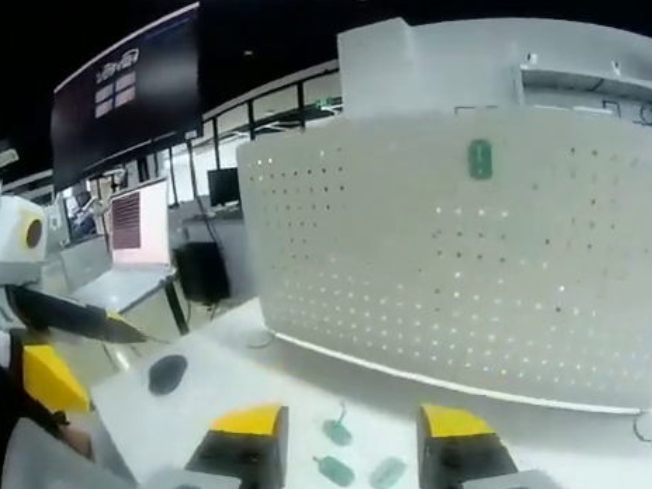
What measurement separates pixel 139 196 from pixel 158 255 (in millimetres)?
188

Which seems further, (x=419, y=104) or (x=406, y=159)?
(x=419, y=104)

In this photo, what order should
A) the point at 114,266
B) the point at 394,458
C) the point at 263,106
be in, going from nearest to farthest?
the point at 394,458 → the point at 114,266 → the point at 263,106

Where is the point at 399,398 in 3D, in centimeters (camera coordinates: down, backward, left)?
(21.6, -37.0, -10.2)

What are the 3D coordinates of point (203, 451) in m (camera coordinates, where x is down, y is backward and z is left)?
(0.055, -0.062, 0.035)

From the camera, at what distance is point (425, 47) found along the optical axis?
7.708 ft

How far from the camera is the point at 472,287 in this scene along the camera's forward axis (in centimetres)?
31.8

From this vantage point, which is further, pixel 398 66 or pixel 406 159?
pixel 398 66

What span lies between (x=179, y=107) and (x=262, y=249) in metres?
0.371

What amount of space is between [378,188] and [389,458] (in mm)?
326

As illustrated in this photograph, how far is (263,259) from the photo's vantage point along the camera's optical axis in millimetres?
527

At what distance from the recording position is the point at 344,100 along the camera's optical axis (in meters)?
2.848

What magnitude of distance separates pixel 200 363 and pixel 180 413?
140 millimetres

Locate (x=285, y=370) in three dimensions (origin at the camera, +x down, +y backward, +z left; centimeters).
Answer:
(20.9, -46.5, 7.0)

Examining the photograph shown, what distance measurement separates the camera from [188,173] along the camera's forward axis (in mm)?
5837

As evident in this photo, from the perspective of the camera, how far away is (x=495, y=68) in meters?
2.038

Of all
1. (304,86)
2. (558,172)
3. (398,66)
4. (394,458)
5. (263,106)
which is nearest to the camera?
(558,172)

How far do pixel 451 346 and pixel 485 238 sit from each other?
0.155 metres

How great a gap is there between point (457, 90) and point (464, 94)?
0.261 feet

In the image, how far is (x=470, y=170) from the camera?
0.944 feet

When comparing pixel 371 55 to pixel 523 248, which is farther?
pixel 371 55

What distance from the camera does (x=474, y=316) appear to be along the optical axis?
325mm

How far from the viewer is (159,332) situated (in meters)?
2.253
